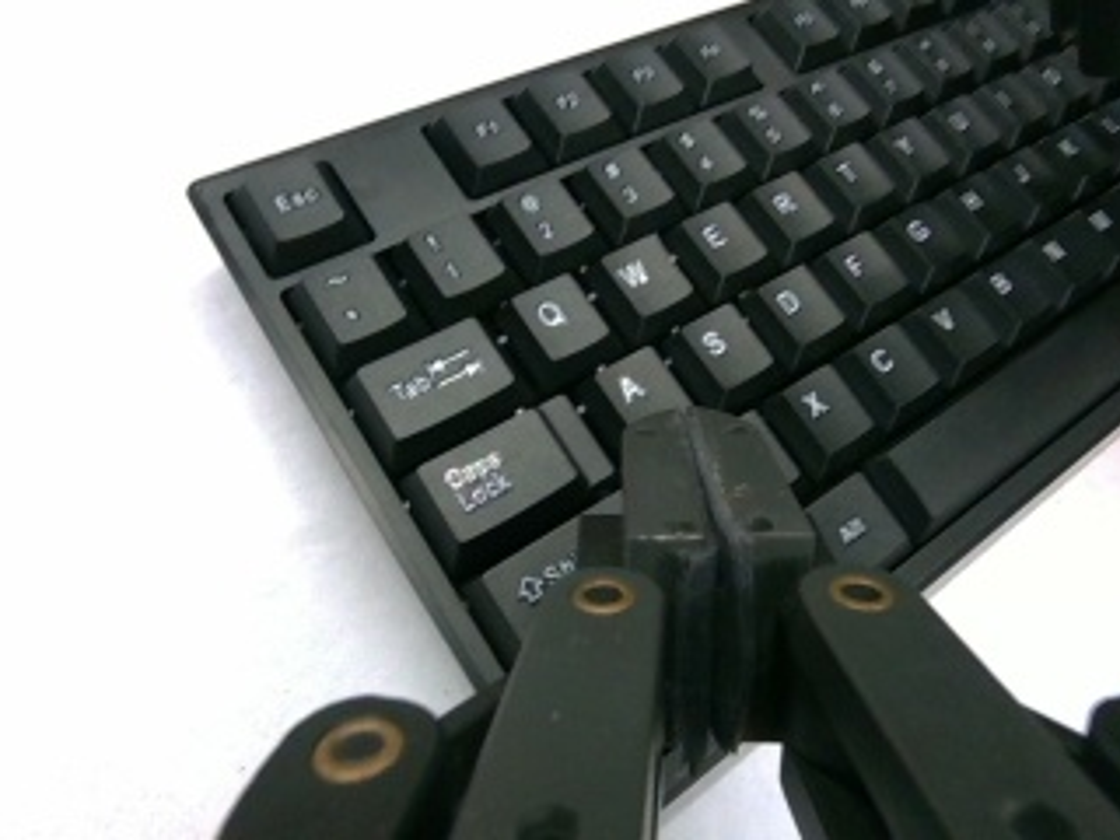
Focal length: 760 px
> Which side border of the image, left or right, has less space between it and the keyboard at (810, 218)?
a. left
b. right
b.
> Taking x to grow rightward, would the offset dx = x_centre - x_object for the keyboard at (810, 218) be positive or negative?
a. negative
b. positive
a.
